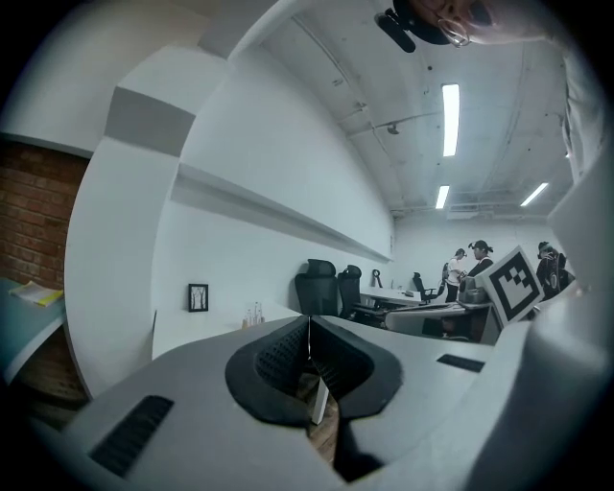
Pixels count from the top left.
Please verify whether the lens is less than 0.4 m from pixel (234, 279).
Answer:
No.
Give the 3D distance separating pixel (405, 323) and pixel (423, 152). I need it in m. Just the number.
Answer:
3.11
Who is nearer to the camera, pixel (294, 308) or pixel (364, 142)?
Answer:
pixel (294, 308)
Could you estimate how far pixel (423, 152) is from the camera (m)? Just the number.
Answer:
1.90
